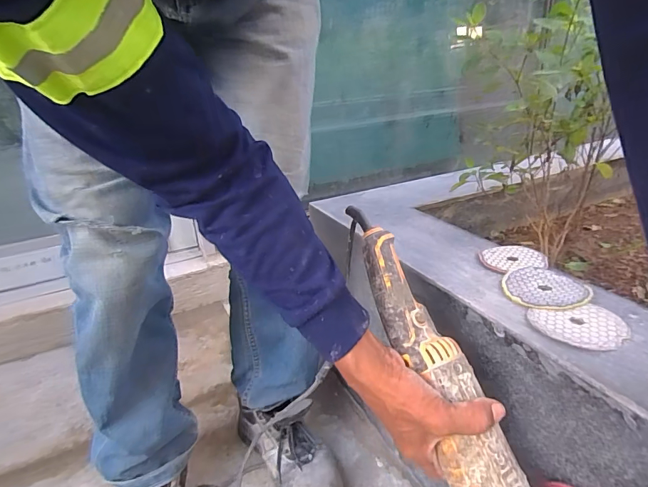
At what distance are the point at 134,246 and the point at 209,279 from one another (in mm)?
810

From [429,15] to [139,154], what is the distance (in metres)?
1.444

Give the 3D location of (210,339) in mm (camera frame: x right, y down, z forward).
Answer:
(-300, 254, 1066)

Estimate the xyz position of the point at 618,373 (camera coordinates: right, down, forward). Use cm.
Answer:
(24.9, 11.0, 34.1)

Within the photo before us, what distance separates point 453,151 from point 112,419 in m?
1.372

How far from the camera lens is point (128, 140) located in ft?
0.871

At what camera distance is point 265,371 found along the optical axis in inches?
26.47

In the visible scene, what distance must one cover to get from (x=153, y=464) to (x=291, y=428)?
215mm

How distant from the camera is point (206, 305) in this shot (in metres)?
1.201

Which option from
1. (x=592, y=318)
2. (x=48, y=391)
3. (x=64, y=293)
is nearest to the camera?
(x=592, y=318)

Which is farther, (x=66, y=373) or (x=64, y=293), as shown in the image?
(x=64, y=293)

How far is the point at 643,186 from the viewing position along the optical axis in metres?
0.260

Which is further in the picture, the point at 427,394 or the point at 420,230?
the point at 420,230

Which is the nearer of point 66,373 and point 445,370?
point 445,370

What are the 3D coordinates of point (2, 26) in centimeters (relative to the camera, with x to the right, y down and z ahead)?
(-15.3, -10.3, 19.2)

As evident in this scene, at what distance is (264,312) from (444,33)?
1252 mm

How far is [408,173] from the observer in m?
1.443

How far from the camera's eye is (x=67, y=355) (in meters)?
1.001

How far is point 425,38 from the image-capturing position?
4.585 feet

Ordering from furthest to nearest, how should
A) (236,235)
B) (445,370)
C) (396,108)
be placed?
(396,108) → (445,370) → (236,235)

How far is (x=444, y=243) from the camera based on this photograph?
61.4 cm

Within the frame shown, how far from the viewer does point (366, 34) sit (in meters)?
1.392

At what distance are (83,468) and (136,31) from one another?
80.5 centimetres
